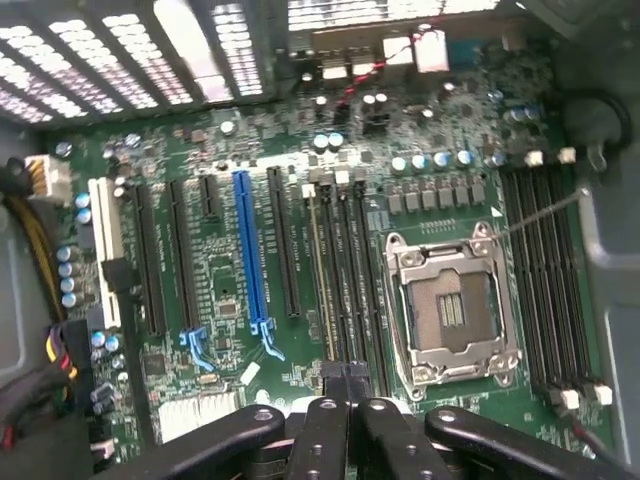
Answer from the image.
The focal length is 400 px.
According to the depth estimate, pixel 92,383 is 9.2 inches from the camera.
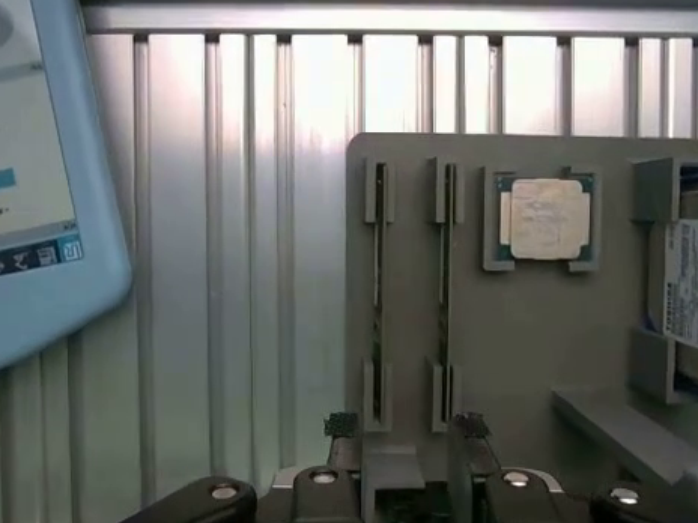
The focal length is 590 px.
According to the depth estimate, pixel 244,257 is 13.2 inches from the camera.
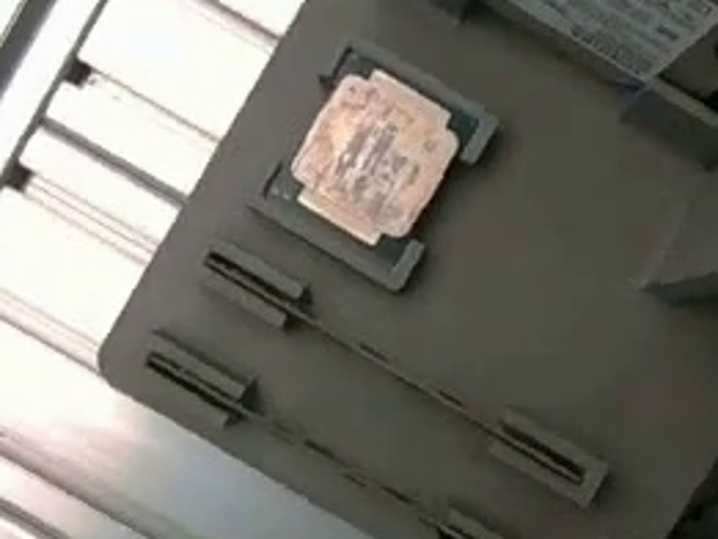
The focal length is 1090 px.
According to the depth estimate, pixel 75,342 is 14.4 inches from the camera.
